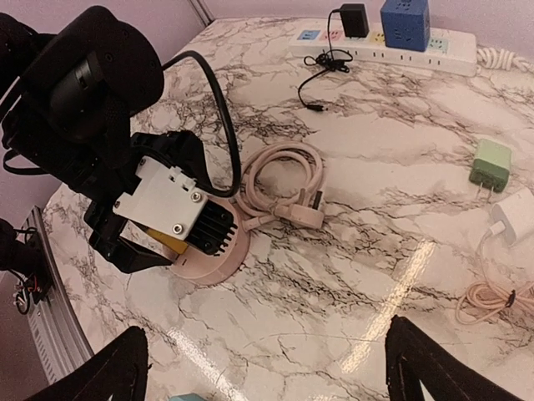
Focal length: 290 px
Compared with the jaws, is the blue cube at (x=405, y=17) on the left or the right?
right
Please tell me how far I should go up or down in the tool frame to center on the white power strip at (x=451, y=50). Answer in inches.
It's 5.5 in up.
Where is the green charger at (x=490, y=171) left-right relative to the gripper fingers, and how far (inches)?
Approximately 8.8 in right.
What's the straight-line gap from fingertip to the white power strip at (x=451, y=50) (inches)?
16.4 in in a straight line.
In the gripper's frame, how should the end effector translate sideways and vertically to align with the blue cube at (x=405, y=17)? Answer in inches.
Move the gripper 7.3 in right and 6.7 in up.
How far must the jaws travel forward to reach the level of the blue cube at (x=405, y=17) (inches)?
The blue cube at (x=405, y=17) is 11.6 in ahead.
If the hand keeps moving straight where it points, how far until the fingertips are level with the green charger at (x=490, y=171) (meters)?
I'd say 0.144 m.
